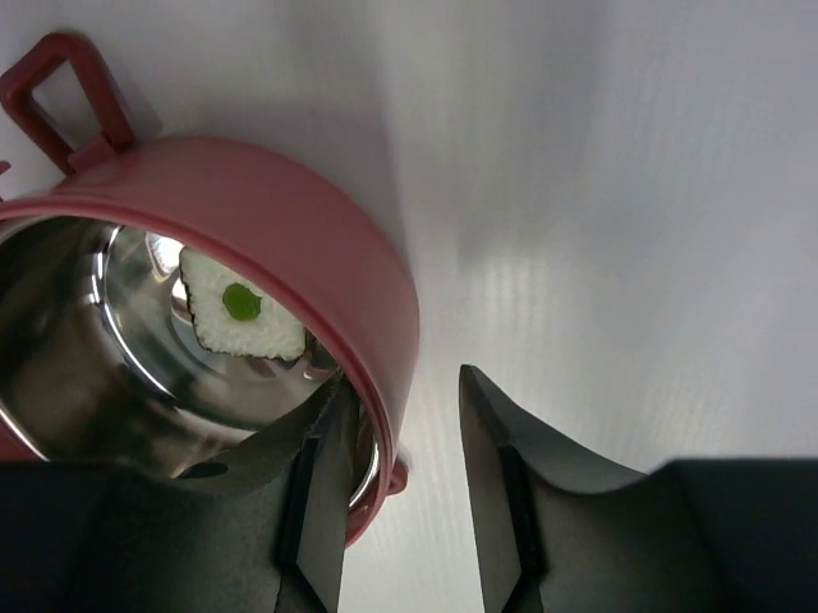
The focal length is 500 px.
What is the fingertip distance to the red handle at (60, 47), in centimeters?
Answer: 14.6 centimeters.
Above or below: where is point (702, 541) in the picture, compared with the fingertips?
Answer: Below.
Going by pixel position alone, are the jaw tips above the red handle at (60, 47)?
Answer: No.
